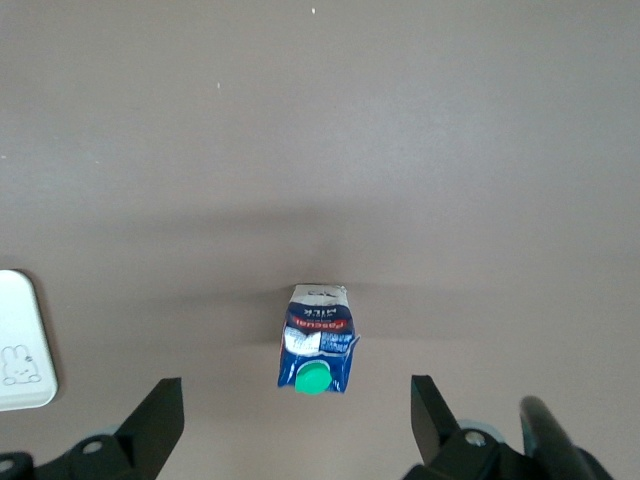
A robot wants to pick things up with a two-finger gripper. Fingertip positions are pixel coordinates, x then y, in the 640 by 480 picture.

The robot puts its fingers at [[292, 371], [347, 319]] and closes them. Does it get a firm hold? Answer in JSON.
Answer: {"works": false, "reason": "finger_hits_object"}

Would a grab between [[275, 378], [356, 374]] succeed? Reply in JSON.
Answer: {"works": true}

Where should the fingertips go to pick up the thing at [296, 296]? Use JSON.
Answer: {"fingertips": [[273, 351], [361, 360]]}

